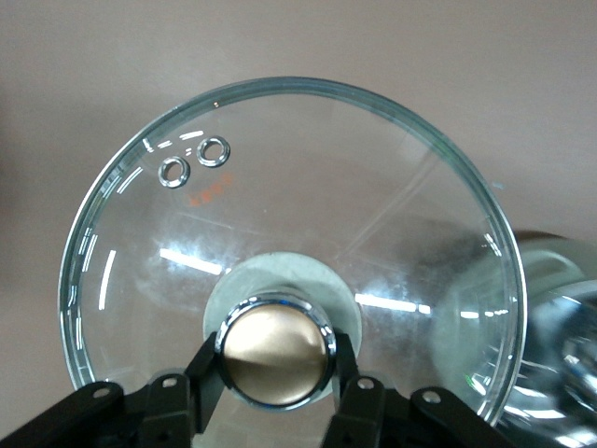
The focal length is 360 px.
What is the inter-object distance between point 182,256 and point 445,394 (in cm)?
17.4

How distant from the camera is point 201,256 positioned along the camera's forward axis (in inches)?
9.11

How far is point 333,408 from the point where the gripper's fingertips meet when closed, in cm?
7.7

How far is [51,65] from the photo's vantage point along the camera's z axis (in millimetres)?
444

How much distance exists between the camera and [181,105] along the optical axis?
20.9 cm

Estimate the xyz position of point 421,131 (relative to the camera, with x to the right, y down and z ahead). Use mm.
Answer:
(69, -56, 208)

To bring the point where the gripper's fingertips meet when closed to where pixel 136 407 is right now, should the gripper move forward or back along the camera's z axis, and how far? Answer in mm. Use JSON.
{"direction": "back", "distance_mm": 55}

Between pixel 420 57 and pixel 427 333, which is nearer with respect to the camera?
pixel 427 333

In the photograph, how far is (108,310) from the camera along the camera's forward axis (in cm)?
22.3

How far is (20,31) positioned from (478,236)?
0.555 meters

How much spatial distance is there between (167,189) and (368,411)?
16.9 cm

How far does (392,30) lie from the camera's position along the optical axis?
15.46 inches

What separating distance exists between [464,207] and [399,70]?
25.0cm

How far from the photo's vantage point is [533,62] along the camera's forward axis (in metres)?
0.385

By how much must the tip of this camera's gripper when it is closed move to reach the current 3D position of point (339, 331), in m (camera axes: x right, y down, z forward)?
(0.028, -0.013, 0.009)

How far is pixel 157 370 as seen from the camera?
0.228 meters

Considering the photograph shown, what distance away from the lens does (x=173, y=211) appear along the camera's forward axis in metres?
0.222

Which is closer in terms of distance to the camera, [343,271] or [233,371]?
[233,371]

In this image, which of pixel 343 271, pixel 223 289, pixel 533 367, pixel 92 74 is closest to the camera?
pixel 223 289

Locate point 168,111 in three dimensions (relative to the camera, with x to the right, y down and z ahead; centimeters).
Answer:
(-7.6, -6.7, 20.6)

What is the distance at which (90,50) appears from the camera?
0.434 meters

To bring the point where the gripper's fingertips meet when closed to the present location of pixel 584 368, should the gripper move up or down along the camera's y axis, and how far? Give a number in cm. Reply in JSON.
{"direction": "down", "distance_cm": 8.3}

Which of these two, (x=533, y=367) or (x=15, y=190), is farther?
(x=15, y=190)

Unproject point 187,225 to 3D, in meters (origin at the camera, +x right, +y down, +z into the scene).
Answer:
(-0.071, -0.002, 0.227)

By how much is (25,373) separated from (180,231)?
54.9cm

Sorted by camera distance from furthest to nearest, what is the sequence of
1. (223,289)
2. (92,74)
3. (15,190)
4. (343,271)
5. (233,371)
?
1. (15,190)
2. (92,74)
3. (343,271)
4. (223,289)
5. (233,371)

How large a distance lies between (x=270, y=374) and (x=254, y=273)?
56 mm
